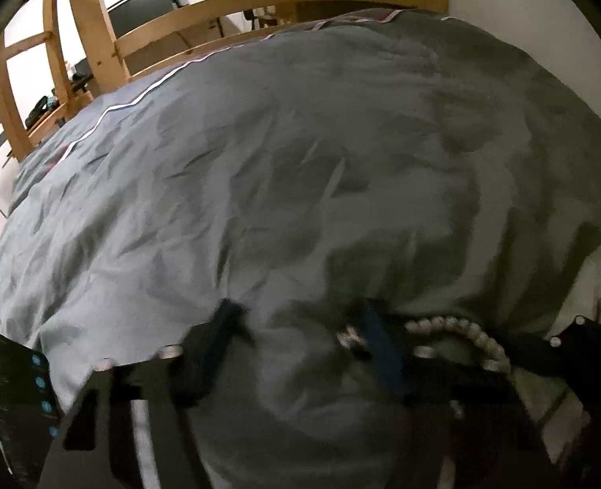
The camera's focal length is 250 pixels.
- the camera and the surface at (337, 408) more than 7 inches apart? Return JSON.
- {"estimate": false}
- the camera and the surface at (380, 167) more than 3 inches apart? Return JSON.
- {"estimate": true}
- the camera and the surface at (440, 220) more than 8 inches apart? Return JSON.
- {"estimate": false}
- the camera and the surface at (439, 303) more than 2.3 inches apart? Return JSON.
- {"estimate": true}
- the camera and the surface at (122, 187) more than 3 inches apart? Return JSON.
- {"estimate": true}
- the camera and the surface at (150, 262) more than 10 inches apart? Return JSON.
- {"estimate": false}
